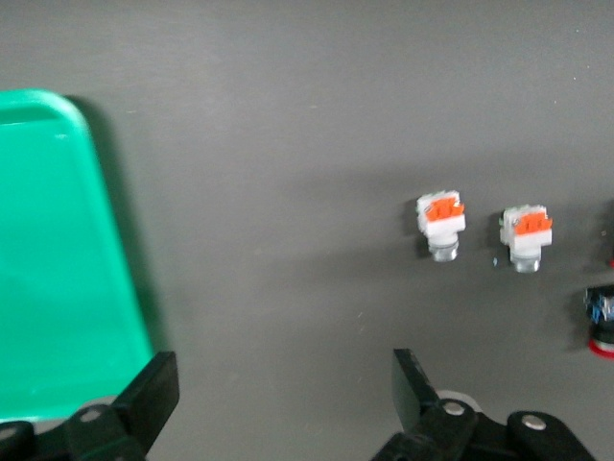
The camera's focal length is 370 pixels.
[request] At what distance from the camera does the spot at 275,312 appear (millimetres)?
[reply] 409 millimetres
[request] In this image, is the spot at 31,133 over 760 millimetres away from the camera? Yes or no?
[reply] no
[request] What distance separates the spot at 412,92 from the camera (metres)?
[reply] 0.343 metres
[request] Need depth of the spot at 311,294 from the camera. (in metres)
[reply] 0.403 metres
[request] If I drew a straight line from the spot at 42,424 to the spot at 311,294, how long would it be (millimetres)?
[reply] 365 millimetres
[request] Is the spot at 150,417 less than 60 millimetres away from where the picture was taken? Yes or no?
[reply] no
